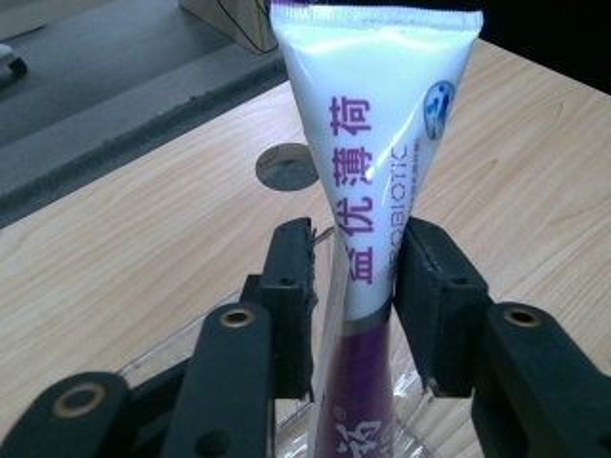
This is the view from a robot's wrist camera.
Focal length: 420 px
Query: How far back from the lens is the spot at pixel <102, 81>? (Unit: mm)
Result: 1456 mm
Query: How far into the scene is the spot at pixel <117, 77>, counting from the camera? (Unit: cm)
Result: 146.8 cm
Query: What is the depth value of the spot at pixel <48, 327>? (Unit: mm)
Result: 230 mm
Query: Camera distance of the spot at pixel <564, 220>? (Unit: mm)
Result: 259 mm
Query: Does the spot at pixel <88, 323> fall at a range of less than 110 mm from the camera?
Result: no
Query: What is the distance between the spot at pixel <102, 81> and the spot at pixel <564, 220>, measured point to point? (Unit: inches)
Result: 61.8 in
